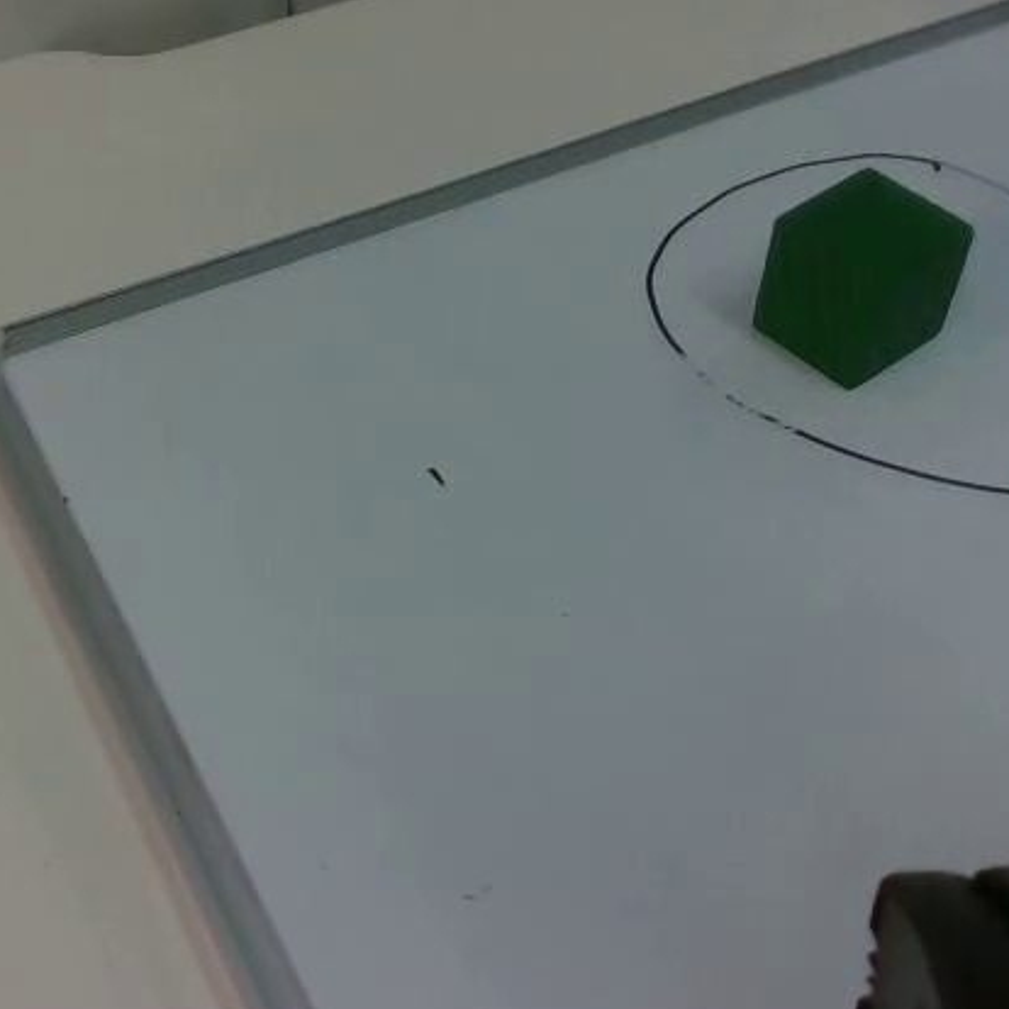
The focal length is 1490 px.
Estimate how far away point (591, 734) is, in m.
0.45
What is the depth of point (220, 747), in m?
0.46
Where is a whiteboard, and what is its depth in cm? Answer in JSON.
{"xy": [552, 647], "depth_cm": 47.6}
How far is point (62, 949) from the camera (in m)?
0.41
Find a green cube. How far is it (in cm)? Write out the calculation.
Position in the image: (866, 259)
Edge pixels: (809, 362), (906, 190)
Size in the image = sqrt((906 - 809)^2 + (362 - 190)^2) = 197 px
Actual size ≈ 6.8 cm
Depth = focal length * actual size / size in the image = 1490 * 6.8 / 197 = 51.4 cm
